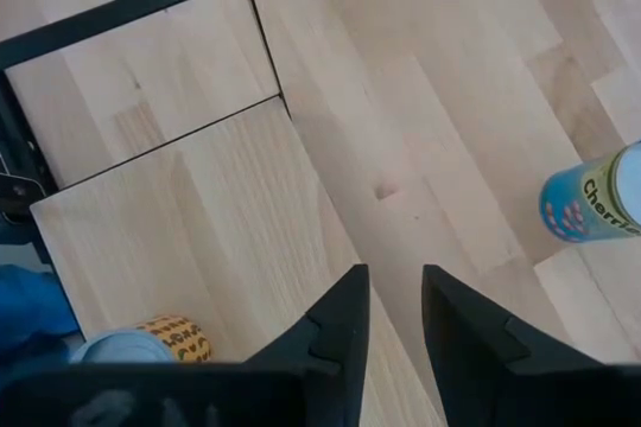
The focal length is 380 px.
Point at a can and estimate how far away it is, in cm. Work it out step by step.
Pixel: (634, 193)
Endpoints: (622, 150), (629, 236)
Size in pixels = sqrt((629 - 622)^2 + (236 - 150)^2) = 86 px
Real size: about 6.1 cm
Distance from the camera = focal length * real size / size in pixels = 380 * 6.1 / 86 = 27.0 cm
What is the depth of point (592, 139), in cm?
36.1
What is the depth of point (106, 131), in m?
0.33
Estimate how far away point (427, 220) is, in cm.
34.1
